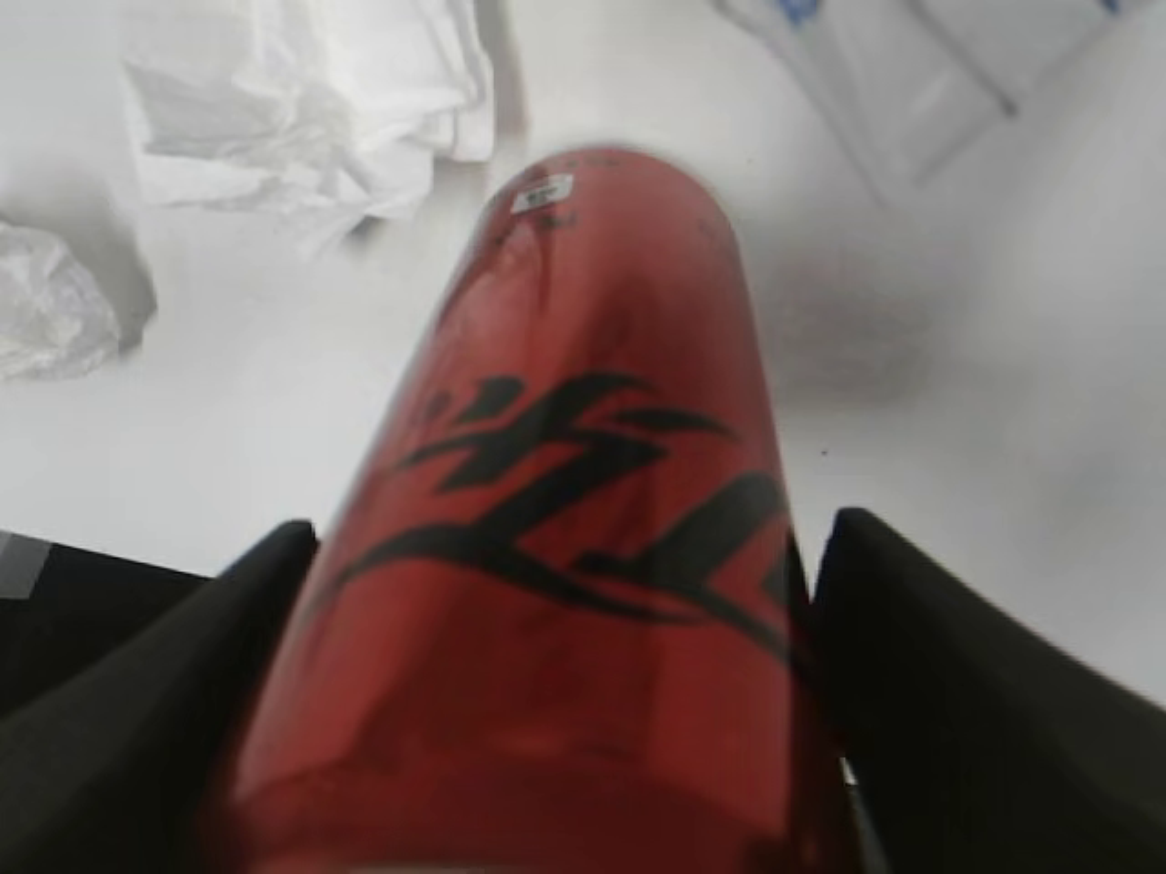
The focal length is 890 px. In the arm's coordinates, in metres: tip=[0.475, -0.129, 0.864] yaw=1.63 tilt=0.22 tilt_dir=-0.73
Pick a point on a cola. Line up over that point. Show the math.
Cola: at (583, 457)
Going straight down, the gripper lands at: (628, 327)
Gap right in the picture ≈ 0.003 m
Gap up in the picture ≈ 0.035 m, after correcting for the viewing angle (in raw pixels, the point is below the landing spot)
Picture right, in the arm's axes = (cos(yaw), sin(yaw)) = (cos(1.63), sin(1.63)) = (-0.059, 0.998)
Picture up, in the arm's axes = (-sin(yaw), cos(yaw)) = (-0.998, -0.059)
Move = gap right · picture right + gap up · picture up = 0.003 · (-0.059, 0.998) + 0.035 · (-0.998, -0.059) = (-0.035, 0.001) m
Goal = tip + move = (0.475, -0.129) + (-0.035, 0.001) = (0.440, -0.128) m
Distance to move = √((-0.035)² + 0.001²) = 0.035 m
Lined up before moving (within 0.02 m)? 0.035 ≥ 0.02, so no
